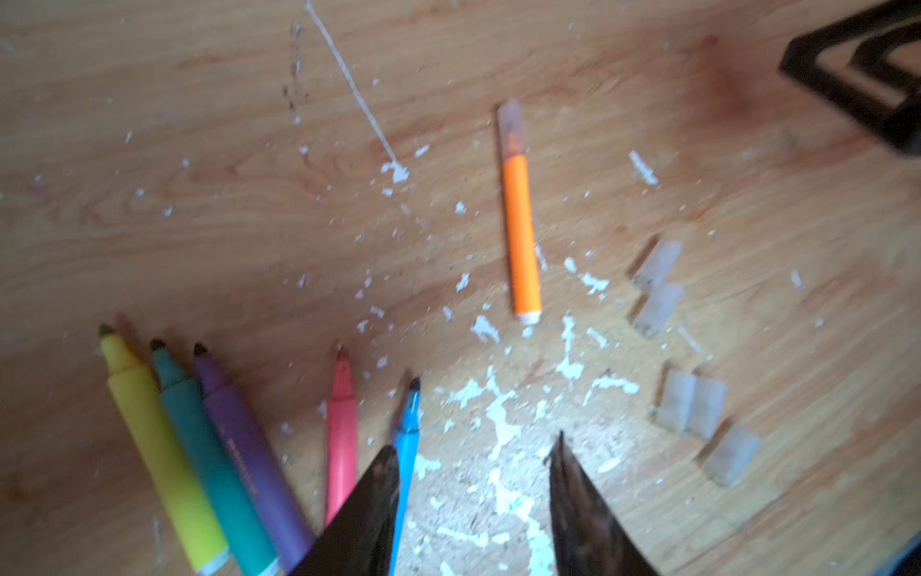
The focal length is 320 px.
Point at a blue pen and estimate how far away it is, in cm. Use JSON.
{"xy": [409, 428], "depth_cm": 17.3}
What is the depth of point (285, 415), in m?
0.175
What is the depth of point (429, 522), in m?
0.178
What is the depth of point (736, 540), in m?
0.204
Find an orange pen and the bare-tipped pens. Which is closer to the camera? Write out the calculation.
Orange pen: pixel (519, 239), depth: about 19.8 cm
Bare-tipped pens: pixel (250, 449), depth: about 15.9 cm
Compare the depths: 15.9 < 19.8
Closer: bare-tipped pens
